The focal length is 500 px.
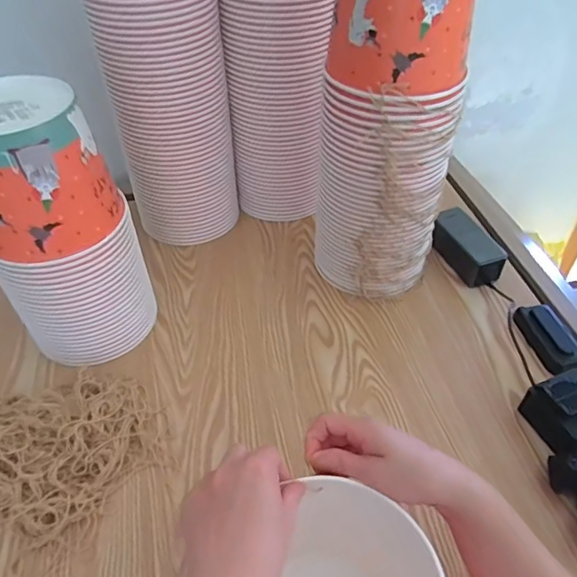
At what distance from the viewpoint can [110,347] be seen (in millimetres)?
622

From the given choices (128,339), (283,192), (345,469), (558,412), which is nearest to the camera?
(345,469)

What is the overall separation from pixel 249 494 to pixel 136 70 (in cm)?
56.6

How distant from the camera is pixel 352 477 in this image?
0.386m

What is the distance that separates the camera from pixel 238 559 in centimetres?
29.5

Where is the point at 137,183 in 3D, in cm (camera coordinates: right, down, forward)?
(-23.1, -15.9, 77.3)

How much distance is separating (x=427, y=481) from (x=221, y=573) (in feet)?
0.554

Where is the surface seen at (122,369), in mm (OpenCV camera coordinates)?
(-212, 103, 631)

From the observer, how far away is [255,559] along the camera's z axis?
0.971 ft

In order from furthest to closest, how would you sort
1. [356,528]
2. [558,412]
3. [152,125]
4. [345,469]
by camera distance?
[152,125] → [558,412] → [356,528] → [345,469]

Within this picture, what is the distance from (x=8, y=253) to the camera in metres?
0.522

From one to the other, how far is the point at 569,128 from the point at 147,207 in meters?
1.134

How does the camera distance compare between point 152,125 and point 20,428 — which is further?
point 152,125

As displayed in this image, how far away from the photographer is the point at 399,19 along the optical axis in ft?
1.578

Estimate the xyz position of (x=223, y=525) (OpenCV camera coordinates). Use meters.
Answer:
(-0.041, 0.151, 0.309)

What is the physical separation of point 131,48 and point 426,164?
0.395m

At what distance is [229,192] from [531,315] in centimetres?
48.8

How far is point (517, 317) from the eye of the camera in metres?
0.677

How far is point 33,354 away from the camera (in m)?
0.655

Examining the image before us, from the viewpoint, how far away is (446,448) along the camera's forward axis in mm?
554

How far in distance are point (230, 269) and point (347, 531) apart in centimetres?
43.2

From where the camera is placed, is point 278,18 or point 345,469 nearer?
point 345,469

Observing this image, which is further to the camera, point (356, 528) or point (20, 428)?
point (20, 428)
